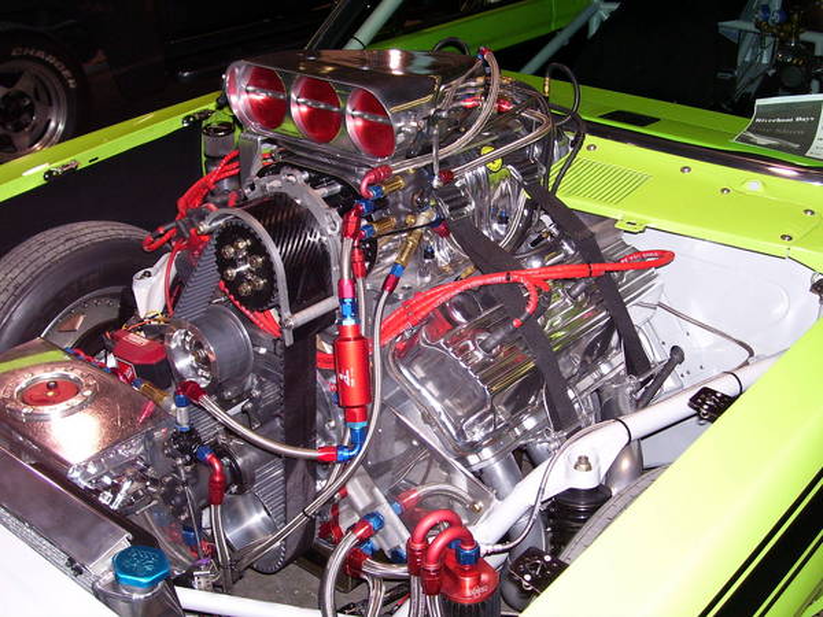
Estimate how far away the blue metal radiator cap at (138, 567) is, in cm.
110.0
